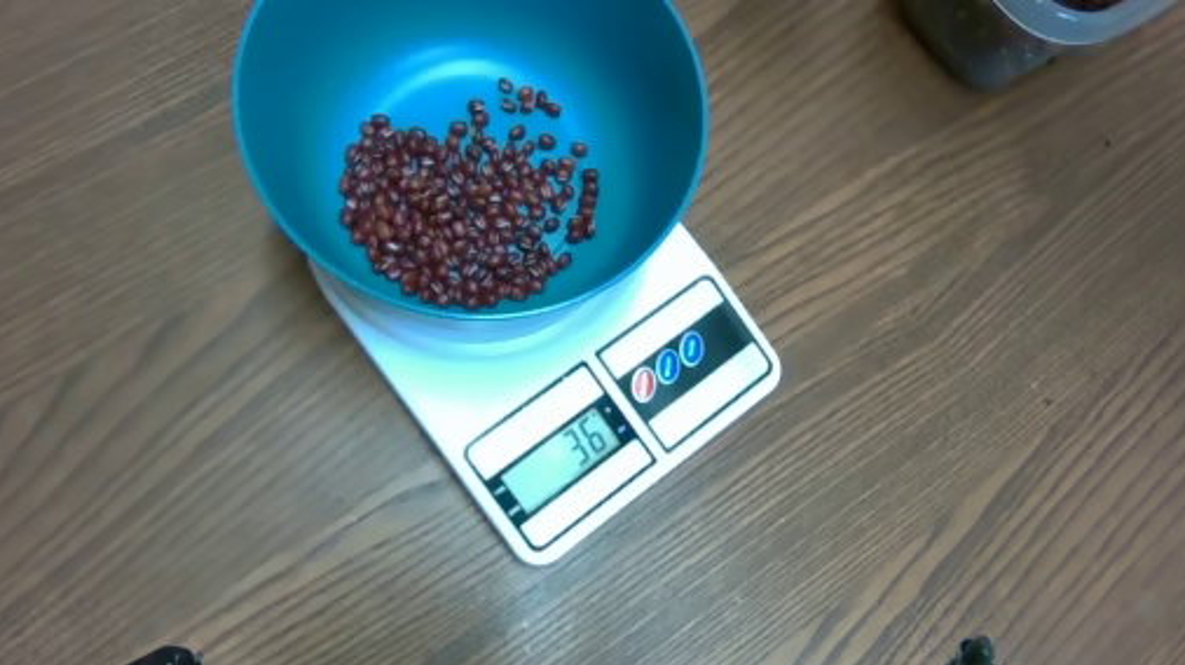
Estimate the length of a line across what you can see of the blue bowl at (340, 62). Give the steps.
Actual size: about 15.8 cm
Edges: (244, 159), (703, 159)
Size in the image = 703 - 244 = 459 px
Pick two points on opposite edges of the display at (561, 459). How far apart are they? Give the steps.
Actual size: about 5.1 cm
Edges: (513, 496), (607, 426)
Size in the image = sqrt((607 - 513)^2 + (496 - 426)^2) = 117 px
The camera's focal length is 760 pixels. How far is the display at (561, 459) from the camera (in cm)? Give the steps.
Distance = focal length * actual size / size in the image = 760 * 5.1 / 117 = 33.1 cm
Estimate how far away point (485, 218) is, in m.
0.316
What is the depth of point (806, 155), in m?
0.397
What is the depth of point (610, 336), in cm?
33.8
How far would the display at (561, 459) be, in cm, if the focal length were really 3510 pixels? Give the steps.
Distance = focal length * actual size / size in the image = 3510 * 5.1 / 117 = 153.0 cm
